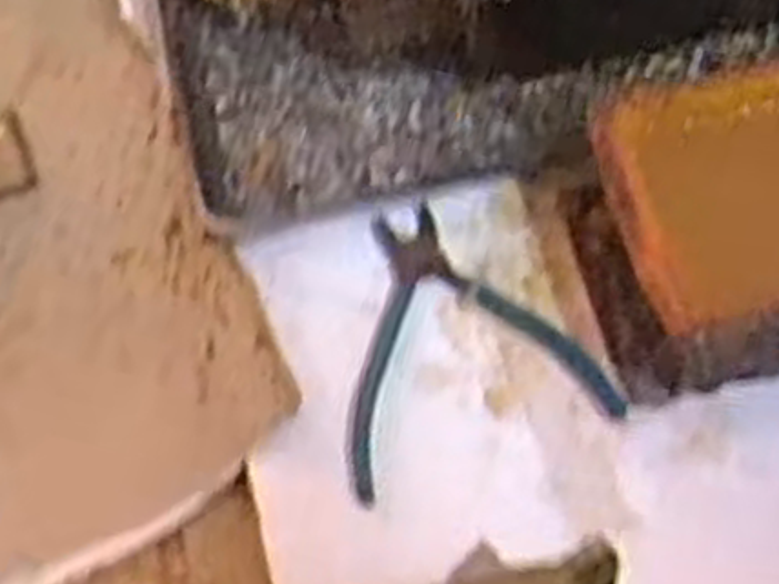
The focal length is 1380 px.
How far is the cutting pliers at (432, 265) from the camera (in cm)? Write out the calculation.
Edges: (374, 217), (374, 503)
True span across the view ≈ 13.5 cm
Apparent span = 503 - 217 = 286 px
Depth = focal length · true span / apparent span = 1380 · 13.5 / 286 = 65.1 cm
